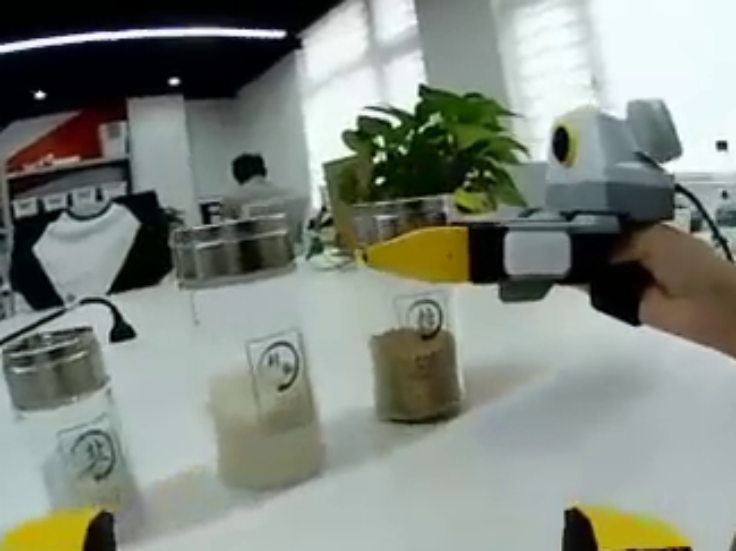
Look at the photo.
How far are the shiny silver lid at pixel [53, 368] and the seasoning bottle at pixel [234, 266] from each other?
~8.4 centimeters

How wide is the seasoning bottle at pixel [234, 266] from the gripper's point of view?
~4.5 centimeters

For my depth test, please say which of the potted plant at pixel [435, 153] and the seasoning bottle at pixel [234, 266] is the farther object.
the potted plant

